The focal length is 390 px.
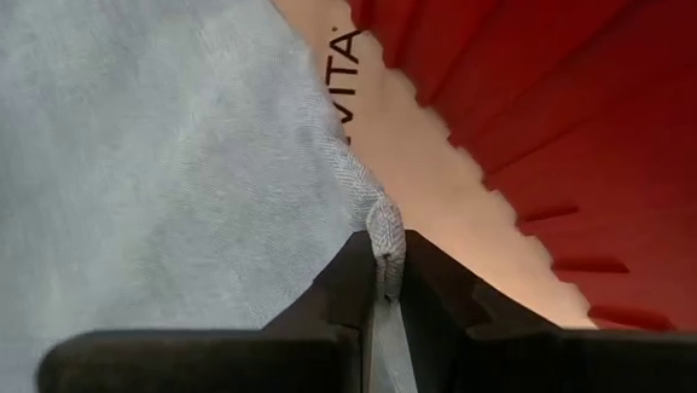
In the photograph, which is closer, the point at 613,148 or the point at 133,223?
the point at 613,148

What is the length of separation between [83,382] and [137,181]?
0.18 metres

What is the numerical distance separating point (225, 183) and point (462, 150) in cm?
14.2

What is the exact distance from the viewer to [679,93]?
10.5 cm

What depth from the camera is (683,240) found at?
0.14 m

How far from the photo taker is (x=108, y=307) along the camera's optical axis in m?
0.18

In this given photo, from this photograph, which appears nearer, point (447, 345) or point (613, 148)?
point (447, 345)

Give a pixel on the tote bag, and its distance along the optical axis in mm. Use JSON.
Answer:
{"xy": [358, 104], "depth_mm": 240}

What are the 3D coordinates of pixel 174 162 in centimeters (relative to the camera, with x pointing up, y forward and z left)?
(1.7, 19.4, 8.7)

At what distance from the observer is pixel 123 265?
181mm

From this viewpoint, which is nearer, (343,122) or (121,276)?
(121,276)

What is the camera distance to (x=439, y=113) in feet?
0.79

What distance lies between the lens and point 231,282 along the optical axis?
0.600 feet

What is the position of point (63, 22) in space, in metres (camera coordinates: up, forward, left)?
(0.094, 0.205, 0.153)

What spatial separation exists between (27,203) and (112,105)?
0.06m

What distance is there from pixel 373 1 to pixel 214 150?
0.404 ft

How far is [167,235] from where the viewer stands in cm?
18.5

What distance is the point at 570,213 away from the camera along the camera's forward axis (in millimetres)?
186
